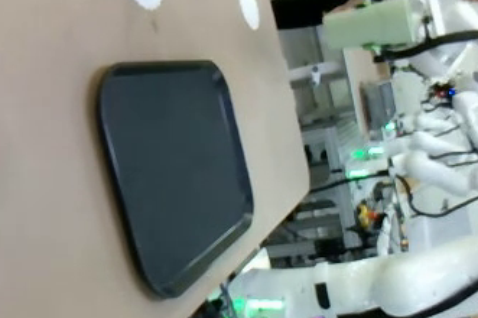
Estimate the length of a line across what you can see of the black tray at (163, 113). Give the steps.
Real span ~ 26.4 cm
Edges: (152, 62), (202, 275)
Span in the image = sqrt((202 - 152)**2 + (275 - 62)**2) = 219 px
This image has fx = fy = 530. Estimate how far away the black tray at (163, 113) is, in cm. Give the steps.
Distance from the camera = focal length * real span / span in the image = 530 * 26.4 / 219 = 63.9 cm
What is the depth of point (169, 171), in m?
0.631
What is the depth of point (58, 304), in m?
0.419
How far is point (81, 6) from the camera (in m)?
0.502
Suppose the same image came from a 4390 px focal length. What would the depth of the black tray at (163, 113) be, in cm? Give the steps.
Distance from the camera = focal length * real span / span in the image = 4390 * 26.4 / 219 = 529.2 cm
